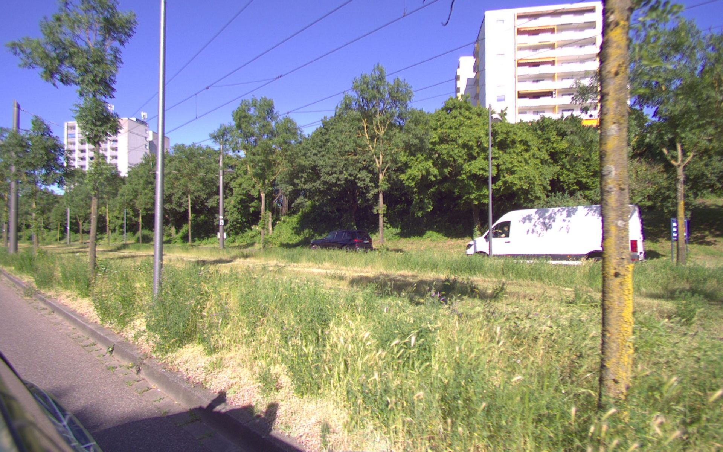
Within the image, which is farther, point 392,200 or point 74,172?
point 392,200

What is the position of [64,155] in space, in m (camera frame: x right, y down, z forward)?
(-12.62, -2.90, 16.31)

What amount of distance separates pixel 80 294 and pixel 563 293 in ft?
31.5

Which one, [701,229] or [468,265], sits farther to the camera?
[701,229]

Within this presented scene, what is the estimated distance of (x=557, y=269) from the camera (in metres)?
9.52

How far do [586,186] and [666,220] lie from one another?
18160 millimetres

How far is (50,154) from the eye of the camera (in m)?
15.7

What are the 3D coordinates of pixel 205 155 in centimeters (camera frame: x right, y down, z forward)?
(-1259, -562, 3148)

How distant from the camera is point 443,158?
31186mm

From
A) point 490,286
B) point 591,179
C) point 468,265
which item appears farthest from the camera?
point 591,179

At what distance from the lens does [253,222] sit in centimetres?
5221

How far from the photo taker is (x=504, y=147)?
1068 inches

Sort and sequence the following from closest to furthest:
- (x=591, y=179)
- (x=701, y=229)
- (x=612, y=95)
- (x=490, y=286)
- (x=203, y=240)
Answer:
(x=612, y=95) → (x=490, y=286) → (x=701, y=229) → (x=591, y=179) → (x=203, y=240)

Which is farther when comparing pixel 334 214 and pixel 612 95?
pixel 334 214

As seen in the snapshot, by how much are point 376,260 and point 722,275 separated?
9.04 meters

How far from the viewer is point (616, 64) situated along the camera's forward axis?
6.61 ft

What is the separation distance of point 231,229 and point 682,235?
4751 centimetres

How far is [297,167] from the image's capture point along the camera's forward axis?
2559 cm

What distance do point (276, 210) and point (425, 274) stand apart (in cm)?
4314

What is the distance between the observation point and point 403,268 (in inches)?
484

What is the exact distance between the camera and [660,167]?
27.6m

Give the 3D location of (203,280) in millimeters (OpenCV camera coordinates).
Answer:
(-3279, 1160, 8076)

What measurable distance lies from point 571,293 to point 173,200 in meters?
46.3
